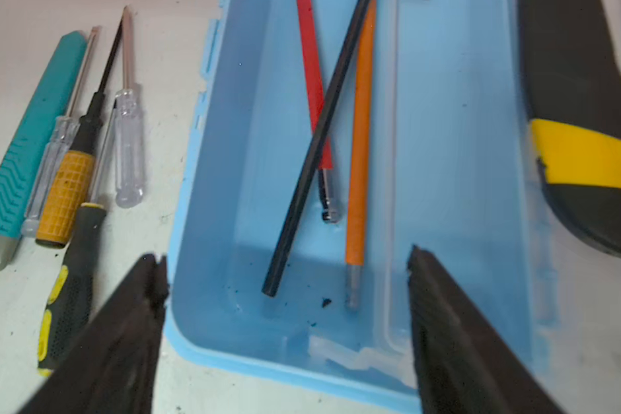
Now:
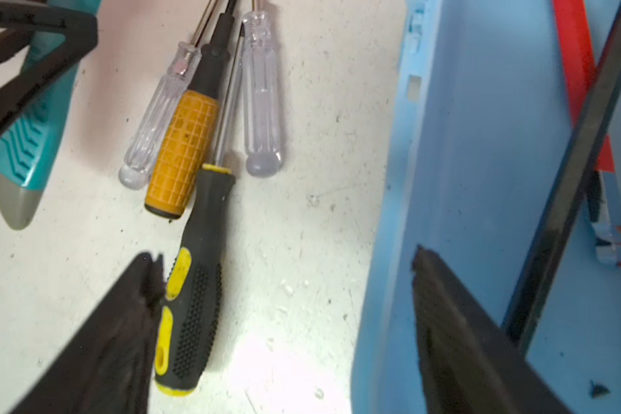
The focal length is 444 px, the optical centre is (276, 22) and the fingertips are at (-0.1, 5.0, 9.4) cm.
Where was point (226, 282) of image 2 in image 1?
[96, 289]
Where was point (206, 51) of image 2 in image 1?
[82, 121]
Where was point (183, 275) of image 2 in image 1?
[61, 285]
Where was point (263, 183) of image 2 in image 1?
[128, 212]
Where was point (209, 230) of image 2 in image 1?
[83, 249]
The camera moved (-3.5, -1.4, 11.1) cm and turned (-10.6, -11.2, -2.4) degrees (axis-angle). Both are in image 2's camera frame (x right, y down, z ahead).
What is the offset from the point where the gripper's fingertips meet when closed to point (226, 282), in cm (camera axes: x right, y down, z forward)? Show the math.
In image 1: (96, 289)
Lens distortion: small
With the camera's turn undone = (96, 289) rotated by (10.6, 11.2, 2.4) degrees = (193, 171)
Disparity in y = 171 - 282 = -111 px
Pixels from centre = 171 - 22 = 149 px
Depth = (focal length · move down - pixels from centre · move ahead) / disparity = (444 · (-1.4) - 149 · 11.1) / (-111) = (-621.6 - 1653.9) / (-111) = -2275.5 / (-111) = 20.5 cm
Right of the camera ≈ -2.3 cm
Down from the camera ≈ 11.2 cm
Offset = (right, down, depth) - fingertips = (-2.3, 11.2, 20.5) - (-0.1, 5.0, 9.4) = (-2.2, 6.2, 11.1) cm
Would the fingertips close on that exact spot? no
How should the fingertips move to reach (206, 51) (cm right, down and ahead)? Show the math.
In image 1: (82, 121)
Lens distortion: small, but non-square pixels can throw off triangulation
Depth by eye ≈ 22.9 cm
Right of the camera = (x - centre x) · depth / focal length = (206 - 276) · 22.9 / 444 = -3.6 cm
Down from the camera = (y - centre y) · depth / focal length = (51 - 22) · 22.9 / 444 = 1.5 cm
Offset = (right, down, depth) - fingertips = (-3.6, 1.5, 22.9) - (-0.1, 5.0, 9.4) = (-3.5, -3.5, 13.5) cm
Would the fingertips close on that exact spot? no
